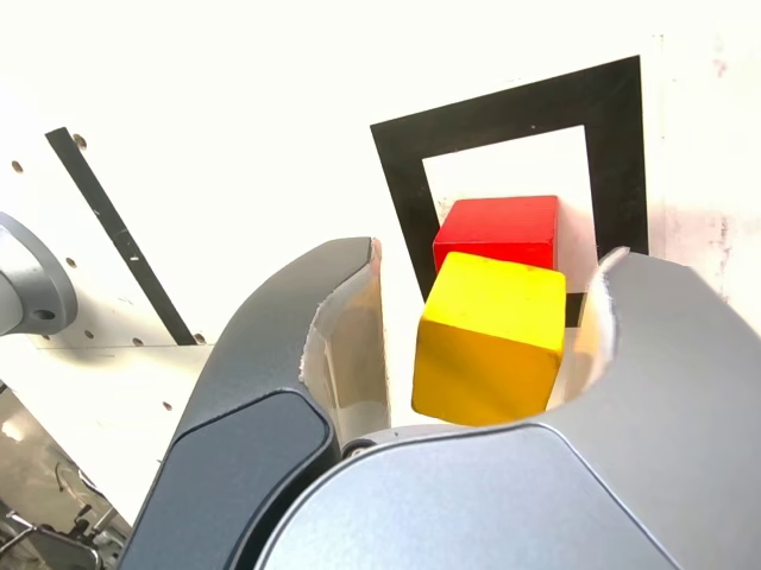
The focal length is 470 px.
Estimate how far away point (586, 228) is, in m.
0.182
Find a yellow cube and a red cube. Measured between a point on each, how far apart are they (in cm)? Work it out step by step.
Yellow cube: pixel (492, 323), depth ≈ 13.1 cm
Red cube: pixel (497, 228), depth ≈ 16.4 cm
Gap in the image plane ≈ 3.2 cm
Depth gap = 16.4 - 13.1 = 3.3 cm
Distance = √(gap in the image plane² + depth gap²) = √(3.2² + 3.3²) = 4.6 cm
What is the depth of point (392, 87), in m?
0.179
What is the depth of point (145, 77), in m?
0.215
